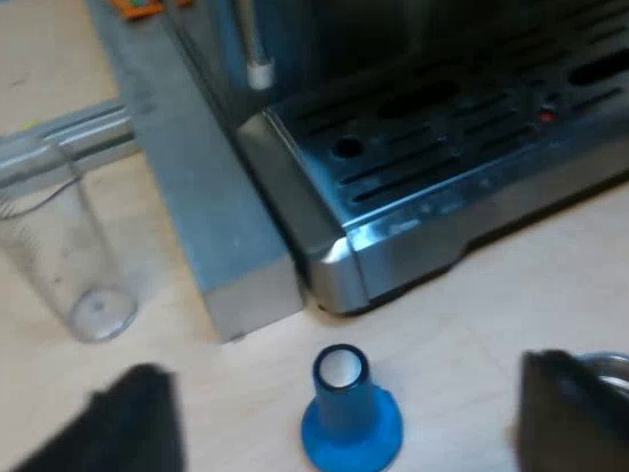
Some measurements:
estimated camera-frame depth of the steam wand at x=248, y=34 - 0.39 metres.
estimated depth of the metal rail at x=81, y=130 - 0.49 metres.
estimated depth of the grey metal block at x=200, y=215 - 0.39 metres.
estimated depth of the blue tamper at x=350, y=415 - 0.30 metres.
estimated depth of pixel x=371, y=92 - 0.44 metres.
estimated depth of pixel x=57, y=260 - 0.34 metres.
